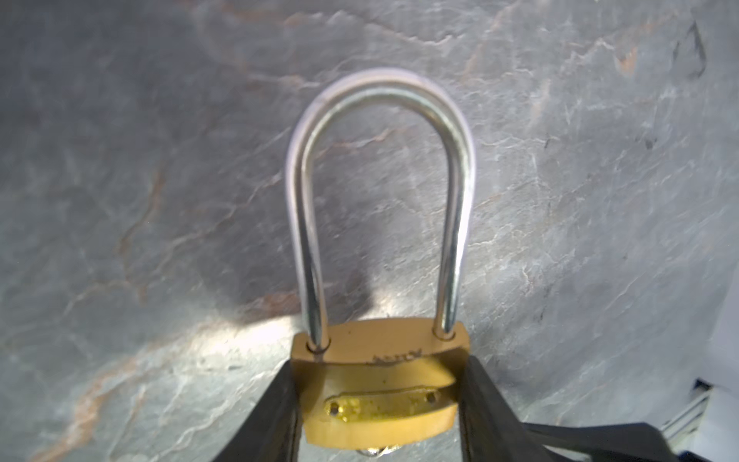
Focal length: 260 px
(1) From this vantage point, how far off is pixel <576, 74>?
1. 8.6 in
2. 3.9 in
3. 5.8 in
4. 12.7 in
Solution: 3.
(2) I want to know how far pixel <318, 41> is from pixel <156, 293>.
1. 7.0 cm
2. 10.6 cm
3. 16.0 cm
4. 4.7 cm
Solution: 2.
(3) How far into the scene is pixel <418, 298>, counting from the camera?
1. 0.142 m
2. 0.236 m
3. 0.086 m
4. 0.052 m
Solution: 1.
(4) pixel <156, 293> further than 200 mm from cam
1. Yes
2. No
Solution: 2.
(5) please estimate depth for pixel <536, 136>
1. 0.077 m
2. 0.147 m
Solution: 2.
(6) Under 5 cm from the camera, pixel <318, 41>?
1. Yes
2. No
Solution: 2.
